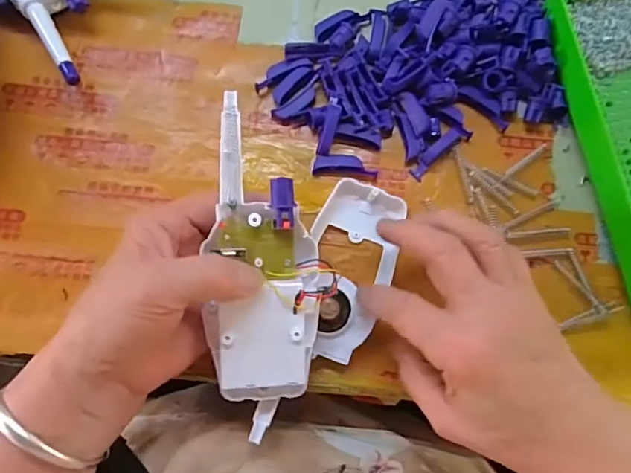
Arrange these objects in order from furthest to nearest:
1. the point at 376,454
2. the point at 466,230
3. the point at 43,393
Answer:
the point at 376,454, the point at 466,230, the point at 43,393

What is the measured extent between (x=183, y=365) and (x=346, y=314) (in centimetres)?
10.1

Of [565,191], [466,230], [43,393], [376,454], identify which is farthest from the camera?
[565,191]

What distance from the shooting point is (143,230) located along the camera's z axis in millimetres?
278

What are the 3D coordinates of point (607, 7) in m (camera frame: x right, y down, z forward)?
(0.199, -0.156, 0.356)

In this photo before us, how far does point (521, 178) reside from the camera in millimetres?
356

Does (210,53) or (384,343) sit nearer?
(384,343)

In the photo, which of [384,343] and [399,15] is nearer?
[384,343]

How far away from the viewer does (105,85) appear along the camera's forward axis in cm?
36.6

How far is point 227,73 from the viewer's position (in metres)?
0.368

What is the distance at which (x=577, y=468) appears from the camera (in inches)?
10.09

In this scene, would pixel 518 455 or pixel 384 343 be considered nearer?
pixel 518 455

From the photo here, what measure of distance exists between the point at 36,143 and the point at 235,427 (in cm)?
22.8

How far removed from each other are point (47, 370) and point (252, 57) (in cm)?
24.1

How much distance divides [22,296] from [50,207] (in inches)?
2.34

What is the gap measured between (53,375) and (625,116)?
37.9 cm

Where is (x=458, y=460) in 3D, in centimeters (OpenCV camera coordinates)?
(9.5, 14.9, 34.7)

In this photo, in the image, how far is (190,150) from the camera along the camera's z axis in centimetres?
35.6

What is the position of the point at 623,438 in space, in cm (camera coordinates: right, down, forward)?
(14.9, 9.8, 25.4)

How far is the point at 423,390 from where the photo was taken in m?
0.291

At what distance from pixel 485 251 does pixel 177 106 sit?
226mm

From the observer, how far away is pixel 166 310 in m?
0.251

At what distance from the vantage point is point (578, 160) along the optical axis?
1.168ft
